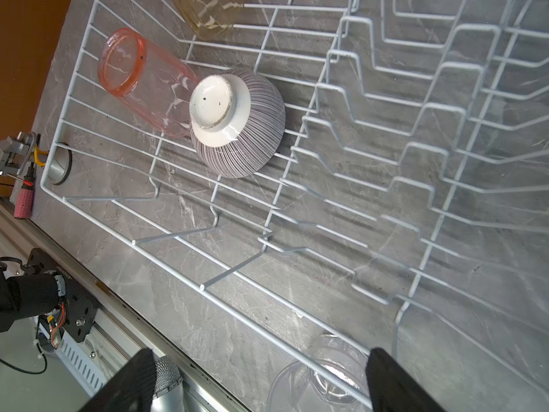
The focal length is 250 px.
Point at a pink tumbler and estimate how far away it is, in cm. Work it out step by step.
Position in the image: (142, 73)
Opposite edges: (131, 108), (172, 54)
Size in pixels = √((172 − 131)² + (108 − 54)²) = 68 px
Actual size ≈ 7.0 cm
Depth = focal length × actual size ÷ size in pixels = 250 × 7.0 ÷ 68 = 25.7 cm
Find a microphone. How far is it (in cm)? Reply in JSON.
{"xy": [167, 404], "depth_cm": 29.1}
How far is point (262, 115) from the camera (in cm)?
24.5
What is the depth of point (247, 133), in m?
0.244
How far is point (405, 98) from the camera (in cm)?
25.2
